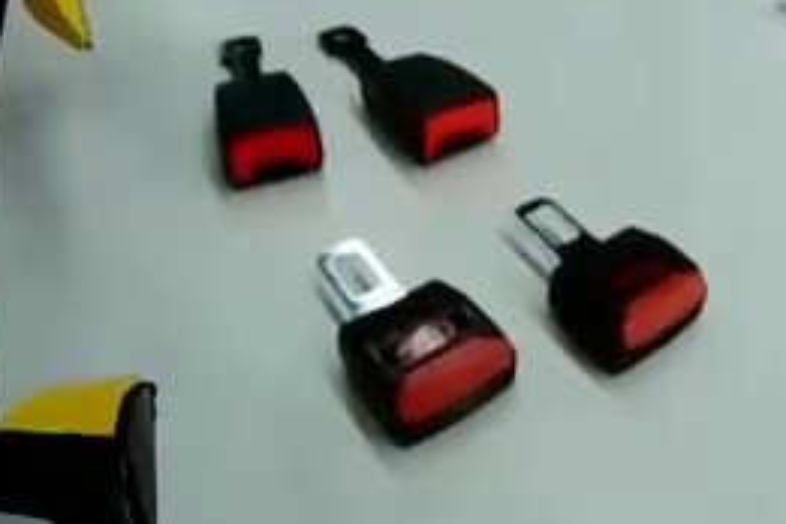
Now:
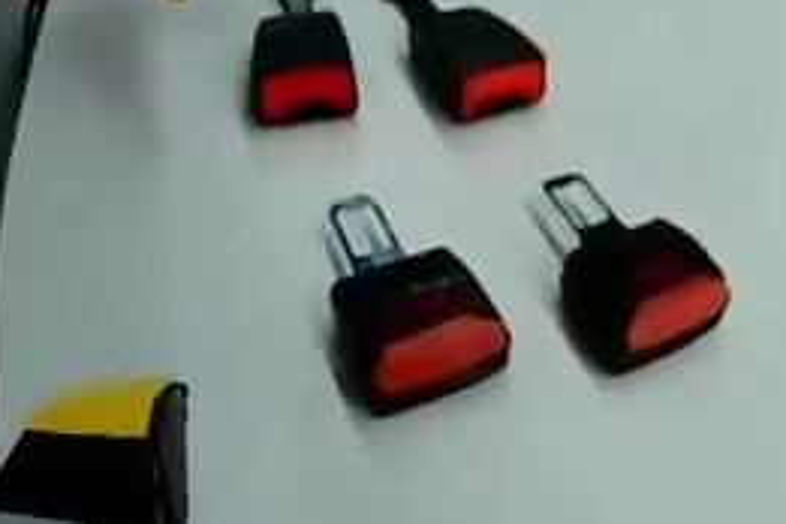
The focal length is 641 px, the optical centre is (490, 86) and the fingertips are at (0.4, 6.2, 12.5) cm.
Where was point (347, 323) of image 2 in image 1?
[356, 363]
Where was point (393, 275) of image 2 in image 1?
[392, 312]
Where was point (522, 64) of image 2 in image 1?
[476, 102]
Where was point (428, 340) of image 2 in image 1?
[439, 367]
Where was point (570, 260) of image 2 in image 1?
[554, 277]
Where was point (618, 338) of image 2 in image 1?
[613, 341]
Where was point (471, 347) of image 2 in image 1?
[481, 368]
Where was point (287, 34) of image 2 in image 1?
[244, 98]
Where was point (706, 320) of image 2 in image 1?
[688, 313]
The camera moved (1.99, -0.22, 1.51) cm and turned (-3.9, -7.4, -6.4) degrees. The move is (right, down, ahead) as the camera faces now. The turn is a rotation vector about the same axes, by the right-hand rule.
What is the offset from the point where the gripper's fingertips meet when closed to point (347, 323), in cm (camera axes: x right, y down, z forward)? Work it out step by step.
Match in image 1: (356, 363)
Lens distortion: large, but it mostly cancels out here
Without the rotation = (356, 363) rotated by (3.9, 7.4, 6.4) degrees = (417, 296)
Parallax in x = 417 - 347 = 70 px
Pixels from centre = 417 - 490 = -73 px
Depth = (focal length * move right - pixels from centre * move ahead) / parallax = (641 * 1.99 - (-73) * 1.51) / 70 = (1275.59 - (-110.23)) / 70 = 1385.82 / 70 = 19.8 cm
Right of the camera ~ -4.8 cm
Down from the camera ~ 7.9 cm
Offset = (right, down, depth) - fingertips = (-4.8, 7.9, 19.8) - (0.4, 6.2, 12.5) = (-5.2, 1.7, 7.3) cm
Between the fingers? no
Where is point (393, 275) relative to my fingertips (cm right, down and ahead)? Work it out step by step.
Match in image 1: (392, 312)
Lens distortion: small
Without the rotation = (392, 312) rotated by (3.9, 7.4, 6.4) degrees = (455, 254)
Parallax in x = 455 - 393 = 62 px
Pixels from centre = 455 - 490 = -35 px
Depth = (focal length * move right - pixels from centre * move ahead) / parallax = (641 * 1.99 - (-35) * 1.51) / 62 = (1275.59 - (-52.85)) / 62 = 1328.44 / 62 = 21.4 cm
Right of the camera ~ -3.4 cm
Down from the camera ~ 6.6 cm
Offset = (right, down, depth) - fingertips = (-3.4, 6.6, 21.4) - (0.4, 6.2, 12.5) = (-3.8, 0.4, 8.9) cm
Between the fingers? no
